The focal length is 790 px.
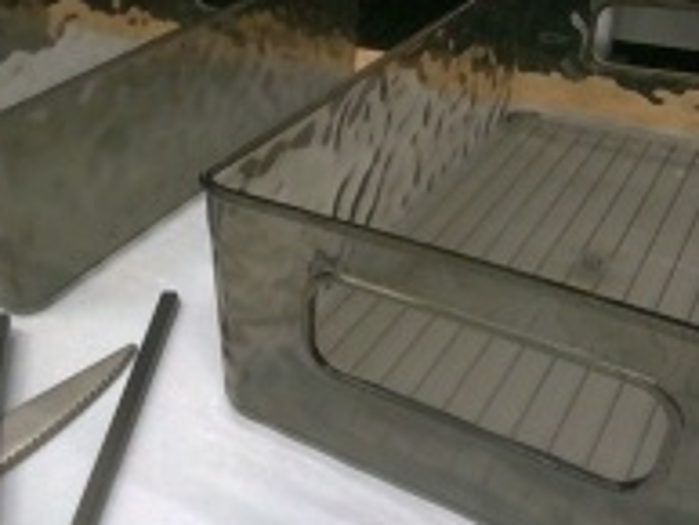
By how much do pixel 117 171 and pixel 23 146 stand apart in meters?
0.048

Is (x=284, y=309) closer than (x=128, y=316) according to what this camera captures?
Yes

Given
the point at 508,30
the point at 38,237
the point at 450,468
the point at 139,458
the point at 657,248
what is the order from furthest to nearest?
the point at 508,30 → the point at 657,248 → the point at 38,237 → the point at 139,458 → the point at 450,468

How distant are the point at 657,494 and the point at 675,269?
0.147 metres

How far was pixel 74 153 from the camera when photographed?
10.55 inches

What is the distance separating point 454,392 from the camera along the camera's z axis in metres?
0.241

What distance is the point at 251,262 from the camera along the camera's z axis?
197mm

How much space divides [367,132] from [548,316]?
0.128 meters

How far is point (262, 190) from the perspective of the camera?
22.3 cm

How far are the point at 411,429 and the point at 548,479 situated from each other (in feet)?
0.111

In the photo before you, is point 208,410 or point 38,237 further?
point 38,237

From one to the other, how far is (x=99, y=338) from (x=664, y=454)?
179mm

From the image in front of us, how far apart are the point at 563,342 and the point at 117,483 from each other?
0.410 feet

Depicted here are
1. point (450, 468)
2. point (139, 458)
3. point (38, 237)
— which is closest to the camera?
point (450, 468)

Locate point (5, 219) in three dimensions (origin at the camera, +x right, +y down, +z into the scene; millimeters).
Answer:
(-115, -15, 252)

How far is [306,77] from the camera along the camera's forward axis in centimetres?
39.9

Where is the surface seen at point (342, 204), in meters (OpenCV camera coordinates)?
(-0.003, -0.020, 0.272)

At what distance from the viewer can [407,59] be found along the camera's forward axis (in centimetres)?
28.6

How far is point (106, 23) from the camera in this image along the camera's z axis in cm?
46.6

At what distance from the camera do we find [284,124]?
0.228 metres

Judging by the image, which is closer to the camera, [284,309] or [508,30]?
[284,309]

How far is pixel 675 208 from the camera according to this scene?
13.24 inches

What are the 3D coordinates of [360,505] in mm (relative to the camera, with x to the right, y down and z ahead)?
(2, 64, 208)
